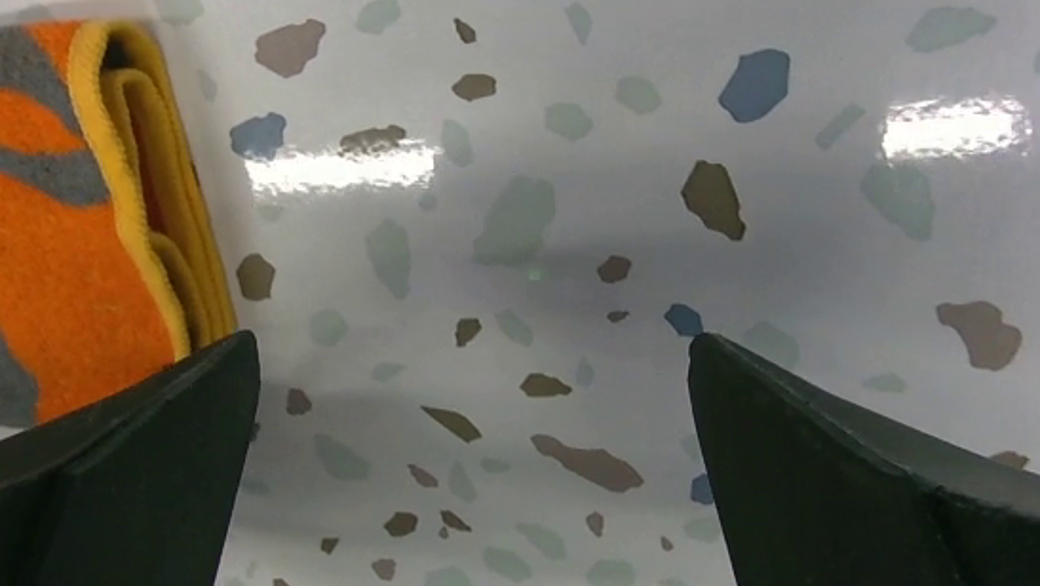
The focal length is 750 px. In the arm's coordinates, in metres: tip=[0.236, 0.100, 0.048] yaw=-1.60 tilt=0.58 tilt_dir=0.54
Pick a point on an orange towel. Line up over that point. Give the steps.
Orange towel: pixel (38, 269)
Where the gripper would land: (529, 273)
Gap right in the image ~ -0.145 m
Gap up in the image ~ -0.012 m
Image right, in the arm's axes = (cos(yaw), sin(yaw)) = (cos(-1.60), sin(-1.60)) = (-0.029, -1.000)
Image up, in the arm's axes = (-sin(yaw), cos(yaw)) = (1.000, -0.029)
Move = gap right * image right + gap up * image up = -0.145 * (-0.029, -1.000) + (-0.012) * (1.000, -0.029) = (-0.008, 0.145) m
Goal = tip + move = (0.236, 0.100) + (-0.008, 0.145) = (0.228, 0.245) m
Distance to move = sqrt((-0.008)**2 + 0.145**2) = 0.145 m
Already lined up (within 0.02 m)? 0.145 >= 0.02, so no
